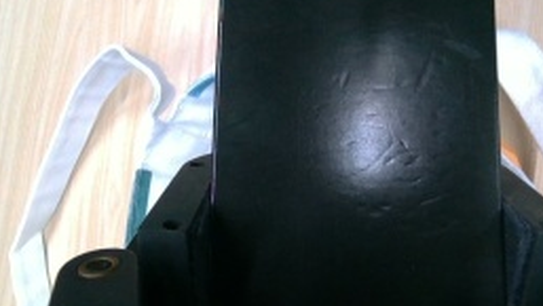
Depth estimate for the point at 455,15, please.
1) 15.3 centimetres
2) 47.8 centimetres
3) 8.7 centimetres
4) 27.1 centimetres
3) 8.7 centimetres
Depth reading at the point at 442,102?
1) 4.0 centimetres
2) 8.4 centimetres
3) 1.9 centimetres
2) 8.4 centimetres
The point at 246,157 — depth?
1) 8.7 centimetres
2) 2.7 centimetres
3) 1.5 centimetres
4) 4.8 centimetres
1) 8.7 centimetres
